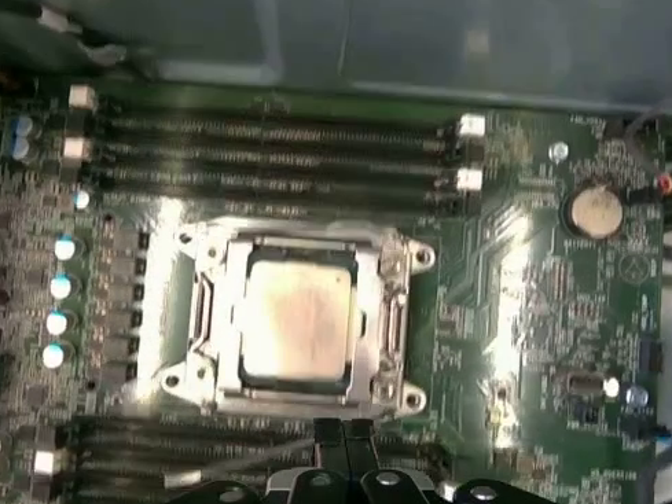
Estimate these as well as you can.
Comparing how far the spot at pixel (466, 41) and the green motherboard at (533, 297) are from the camera, the nearer is the spot at pixel (466, 41).
The z-distance from the camera to the round coin battery at (591, 212) is 22 cm.
Seen from the camera, the cpu cover at (234, 258) lies at a depth of 21 cm.
